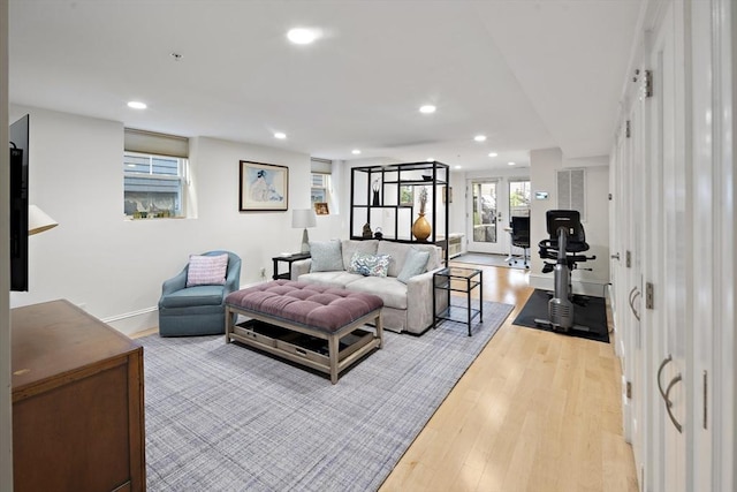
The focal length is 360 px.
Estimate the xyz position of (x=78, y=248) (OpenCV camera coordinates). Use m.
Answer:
(-2.87, 0.02, 3.52)

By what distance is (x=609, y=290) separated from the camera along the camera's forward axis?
16.0 feet

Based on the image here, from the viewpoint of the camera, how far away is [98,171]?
11.8ft

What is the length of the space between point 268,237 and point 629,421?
15.5ft

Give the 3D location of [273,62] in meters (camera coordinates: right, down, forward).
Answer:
(-0.60, -1.16, 2.25)

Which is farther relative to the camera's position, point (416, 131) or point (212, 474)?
point (416, 131)

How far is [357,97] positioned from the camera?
2.94 meters

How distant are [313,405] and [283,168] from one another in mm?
4076

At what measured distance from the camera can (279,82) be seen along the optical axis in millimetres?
2598

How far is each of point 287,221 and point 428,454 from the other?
4420 mm

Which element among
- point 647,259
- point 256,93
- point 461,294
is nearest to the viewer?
point 647,259

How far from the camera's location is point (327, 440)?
205cm

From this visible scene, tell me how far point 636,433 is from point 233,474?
2.08m

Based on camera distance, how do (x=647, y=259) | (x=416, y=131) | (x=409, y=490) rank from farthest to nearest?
(x=416, y=131)
(x=409, y=490)
(x=647, y=259)

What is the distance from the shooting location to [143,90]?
277 centimetres

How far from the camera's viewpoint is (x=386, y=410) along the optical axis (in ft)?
7.73

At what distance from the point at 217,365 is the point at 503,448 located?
2.29 metres

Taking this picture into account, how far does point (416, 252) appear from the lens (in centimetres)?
412

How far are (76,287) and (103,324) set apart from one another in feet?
9.27

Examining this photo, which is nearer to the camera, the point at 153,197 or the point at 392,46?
the point at 392,46

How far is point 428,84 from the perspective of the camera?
2.63m

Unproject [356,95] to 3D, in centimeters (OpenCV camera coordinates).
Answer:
(-10, -122, 288)
